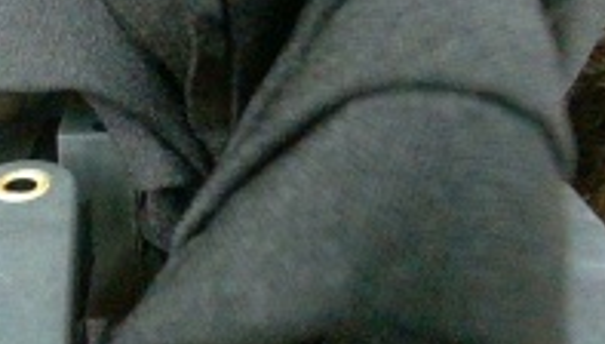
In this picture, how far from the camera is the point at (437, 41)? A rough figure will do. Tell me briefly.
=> Roughly 62mm.
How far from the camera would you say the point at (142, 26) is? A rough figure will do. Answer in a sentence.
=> It's about 89mm away.
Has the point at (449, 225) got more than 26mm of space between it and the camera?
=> yes
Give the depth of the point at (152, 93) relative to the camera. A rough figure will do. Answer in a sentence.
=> I'd say 92mm.
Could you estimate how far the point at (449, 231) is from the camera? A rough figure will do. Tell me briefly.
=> Depth: 61mm.
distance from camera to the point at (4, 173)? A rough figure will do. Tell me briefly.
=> Estimated at 80mm.
